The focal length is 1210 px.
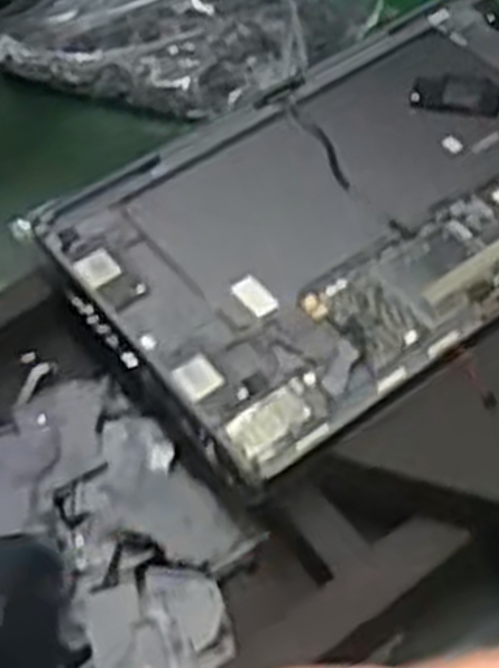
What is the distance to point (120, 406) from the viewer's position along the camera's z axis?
49.4 centimetres

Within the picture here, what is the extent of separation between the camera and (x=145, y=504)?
457 millimetres

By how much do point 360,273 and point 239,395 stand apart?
70mm

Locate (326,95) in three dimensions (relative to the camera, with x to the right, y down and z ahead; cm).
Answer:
(3.5, -10.8, 54.3)

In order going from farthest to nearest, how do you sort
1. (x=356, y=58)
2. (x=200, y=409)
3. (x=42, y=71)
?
(x=42, y=71), (x=356, y=58), (x=200, y=409)

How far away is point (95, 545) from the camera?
0.453 meters

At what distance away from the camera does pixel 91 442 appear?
0.487 metres

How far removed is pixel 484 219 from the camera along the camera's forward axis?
48.0cm

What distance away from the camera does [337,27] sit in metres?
0.656

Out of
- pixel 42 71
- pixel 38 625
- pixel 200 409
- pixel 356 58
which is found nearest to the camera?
pixel 38 625

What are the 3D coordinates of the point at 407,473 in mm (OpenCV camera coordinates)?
(56, 49, 427)

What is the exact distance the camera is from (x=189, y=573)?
17.52 inches

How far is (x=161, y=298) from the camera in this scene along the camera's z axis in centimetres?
47.7

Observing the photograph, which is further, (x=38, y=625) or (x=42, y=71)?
(x=42, y=71)

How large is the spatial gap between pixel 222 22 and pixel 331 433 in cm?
29.2

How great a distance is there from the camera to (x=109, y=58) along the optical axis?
0.653 meters

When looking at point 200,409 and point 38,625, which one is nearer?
point 38,625

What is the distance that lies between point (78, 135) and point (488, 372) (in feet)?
1.069

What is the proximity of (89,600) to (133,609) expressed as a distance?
0.64 inches

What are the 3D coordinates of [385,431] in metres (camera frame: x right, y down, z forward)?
(0.049, 0.034, 0.433)

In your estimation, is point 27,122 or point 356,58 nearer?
point 356,58

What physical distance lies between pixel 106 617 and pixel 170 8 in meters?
0.336

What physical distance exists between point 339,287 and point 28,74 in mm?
281
